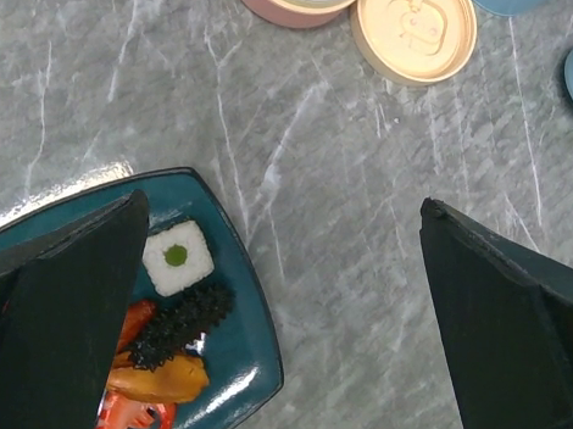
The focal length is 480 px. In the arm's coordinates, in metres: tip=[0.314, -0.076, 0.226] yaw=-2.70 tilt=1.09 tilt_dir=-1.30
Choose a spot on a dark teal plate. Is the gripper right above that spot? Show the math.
Dark teal plate: pixel (243, 360)
Where the gripper would land: (210, 224)
Error right in the image ≈ 0.027 m
Error up in the image ≈ -0.092 m
Image right, in the arm's axes = (cos(yaw), sin(yaw)) = (cos(-2.70), sin(-2.70)) = (-0.904, -0.427)
Image up, in the arm's axes = (-sin(yaw), cos(yaw)) = (0.427, -0.904)
Move = error right × image right + error up × image up = 0.027 × (-0.904, -0.427) + (-0.092) × (0.427, -0.904) = (-0.064, 0.072) m
New position = tip + move = (0.314, -0.076) + (-0.064, 0.072) = (0.250, -0.004) m
Distance to move = √((-0.064)² + 0.072²) = 0.096 m
Lined up (within 0.02 m)? 0.096 ≥ 0.02, so no
